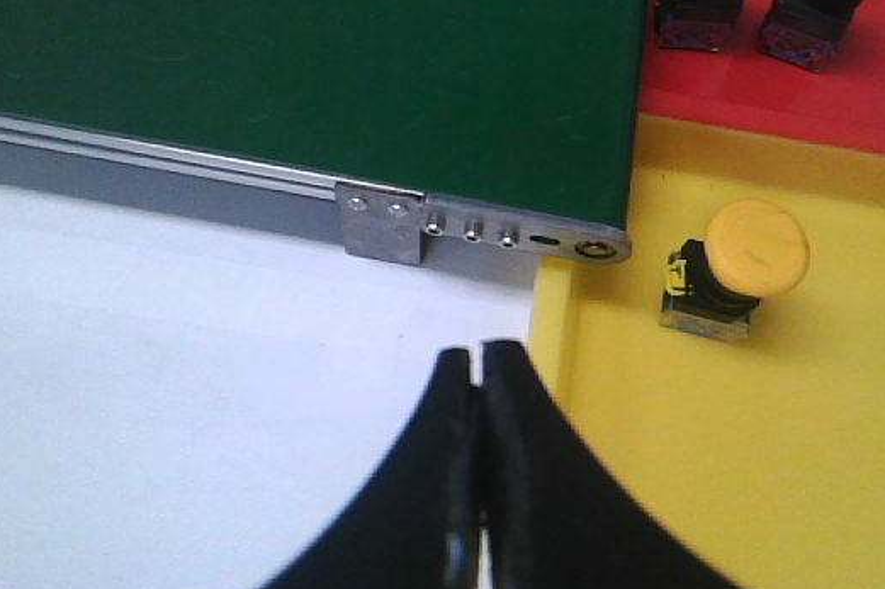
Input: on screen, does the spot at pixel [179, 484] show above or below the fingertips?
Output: In the picture, the spot at pixel [179, 484] is below the fingertips.
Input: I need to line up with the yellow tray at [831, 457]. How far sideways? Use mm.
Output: 142 millimetres right, approximately.
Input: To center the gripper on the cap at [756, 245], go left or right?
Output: The answer is right.
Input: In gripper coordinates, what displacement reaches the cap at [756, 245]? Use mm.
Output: Move 97 millimetres right, 56 millimetres down and 177 millimetres forward.
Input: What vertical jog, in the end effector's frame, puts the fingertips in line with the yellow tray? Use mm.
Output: It's 155 millimetres down.
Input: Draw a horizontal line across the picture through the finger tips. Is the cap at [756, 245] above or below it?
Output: In the picture, the cap at [756, 245] is above the finger tips.
